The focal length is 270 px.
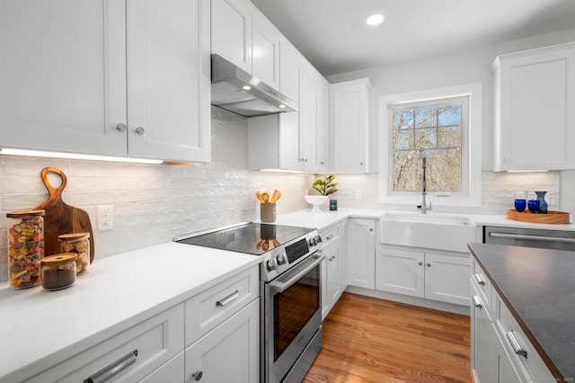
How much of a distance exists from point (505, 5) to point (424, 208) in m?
1.90

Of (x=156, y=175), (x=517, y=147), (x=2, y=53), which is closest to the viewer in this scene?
(x=2, y=53)

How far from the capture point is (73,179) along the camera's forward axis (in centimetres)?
121

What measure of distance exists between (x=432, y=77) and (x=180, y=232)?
316 centimetres

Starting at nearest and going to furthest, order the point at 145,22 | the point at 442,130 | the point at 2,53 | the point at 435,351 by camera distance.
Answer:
1. the point at 2,53
2. the point at 145,22
3. the point at 435,351
4. the point at 442,130

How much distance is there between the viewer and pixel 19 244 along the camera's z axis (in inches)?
37.5

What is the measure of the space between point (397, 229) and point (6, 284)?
2.76 meters

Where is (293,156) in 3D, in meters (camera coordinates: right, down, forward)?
(0.05, -0.32, 2.47)

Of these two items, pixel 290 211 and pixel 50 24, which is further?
pixel 290 211

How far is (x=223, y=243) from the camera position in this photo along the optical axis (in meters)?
1.60

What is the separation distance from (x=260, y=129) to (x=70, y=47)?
151 cm

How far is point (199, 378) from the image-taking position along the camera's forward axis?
0.99 m

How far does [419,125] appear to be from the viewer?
129 inches

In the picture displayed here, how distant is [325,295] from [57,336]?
6.44ft

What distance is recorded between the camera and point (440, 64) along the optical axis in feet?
10.0

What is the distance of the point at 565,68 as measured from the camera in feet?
7.72

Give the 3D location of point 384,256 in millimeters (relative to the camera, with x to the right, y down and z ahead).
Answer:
(1017, 686, 2820)

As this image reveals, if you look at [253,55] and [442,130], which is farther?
[442,130]

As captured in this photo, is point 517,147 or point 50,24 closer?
point 50,24

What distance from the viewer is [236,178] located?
224cm

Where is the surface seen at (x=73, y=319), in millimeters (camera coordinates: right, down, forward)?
(-584, 349, 729)

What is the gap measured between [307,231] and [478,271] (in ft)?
3.37

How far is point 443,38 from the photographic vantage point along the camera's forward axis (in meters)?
2.70
